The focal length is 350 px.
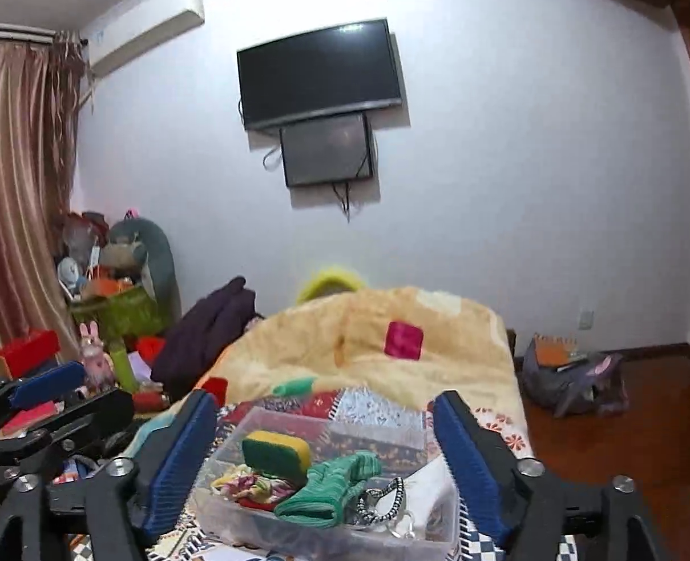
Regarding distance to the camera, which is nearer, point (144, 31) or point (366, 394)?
point (366, 394)

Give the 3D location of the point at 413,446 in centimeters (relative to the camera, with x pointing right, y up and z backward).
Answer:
(8.6, -20.0, -39.1)

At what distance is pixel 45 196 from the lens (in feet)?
5.092

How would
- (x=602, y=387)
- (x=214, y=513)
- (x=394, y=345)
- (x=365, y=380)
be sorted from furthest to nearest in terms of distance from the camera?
(x=602, y=387) → (x=394, y=345) → (x=365, y=380) → (x=214, y=513)

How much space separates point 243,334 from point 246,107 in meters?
1.080

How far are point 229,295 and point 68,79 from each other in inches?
80.37

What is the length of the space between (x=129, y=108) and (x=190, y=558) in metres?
2.230

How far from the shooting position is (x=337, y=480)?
25.9 cm

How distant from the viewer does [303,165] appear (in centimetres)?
148.8

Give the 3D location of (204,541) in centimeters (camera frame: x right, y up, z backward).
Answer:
(-14.6, -27.5, -27.6)

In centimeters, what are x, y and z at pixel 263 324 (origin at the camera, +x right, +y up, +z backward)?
(-22.5, -12.0, -95.9)

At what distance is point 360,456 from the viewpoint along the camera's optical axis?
0.970ft

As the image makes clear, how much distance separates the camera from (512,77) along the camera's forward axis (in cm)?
126.1

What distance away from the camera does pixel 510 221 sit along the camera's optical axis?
4.731 ft

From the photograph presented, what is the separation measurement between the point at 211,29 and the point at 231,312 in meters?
1.558

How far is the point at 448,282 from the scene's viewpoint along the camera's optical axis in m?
1.576

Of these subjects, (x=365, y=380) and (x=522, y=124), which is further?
(x=522, y=124)

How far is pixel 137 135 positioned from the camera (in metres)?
1.677

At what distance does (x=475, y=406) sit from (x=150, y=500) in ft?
2.146

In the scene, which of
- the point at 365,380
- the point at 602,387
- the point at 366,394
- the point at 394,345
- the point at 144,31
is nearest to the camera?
the point at 366,394

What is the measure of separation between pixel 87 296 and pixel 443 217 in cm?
174.7

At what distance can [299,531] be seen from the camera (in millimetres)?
245

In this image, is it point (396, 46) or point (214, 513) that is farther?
point (396, 46)
